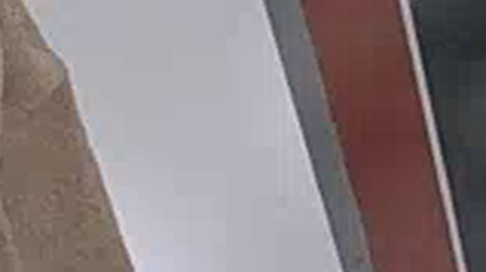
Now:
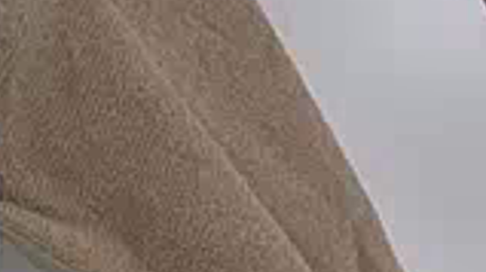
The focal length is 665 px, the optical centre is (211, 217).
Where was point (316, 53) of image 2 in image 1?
[169, 260]
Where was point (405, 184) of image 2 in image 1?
out of view
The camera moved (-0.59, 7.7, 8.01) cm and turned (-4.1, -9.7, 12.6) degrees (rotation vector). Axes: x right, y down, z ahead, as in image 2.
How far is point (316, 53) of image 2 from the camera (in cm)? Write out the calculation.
Match in image 1: (169, 260)
Lens distortion: small
With the camera's turn undone = (169, 260) rotated by (4.1, 9.7, -12.6) degrees = (286, 208)
Parallax in y = 208 − 53 = 155 px
Pixels from centre = 208 − 217 = -9 px
Depth = (focal length × move down − pixels from centre × move ahead) ÷ parallax = (665 × 7.7 − (-9) × 8.01) ÷ 155 = (5120.5 − (-72.09)) ÷ 155 = 5192.59 ÷ 155 = 33.5 cm
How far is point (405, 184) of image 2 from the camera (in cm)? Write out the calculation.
Match in image 1: out of view, so can't triangulate
Estimated depth ≈ 36.3 cm
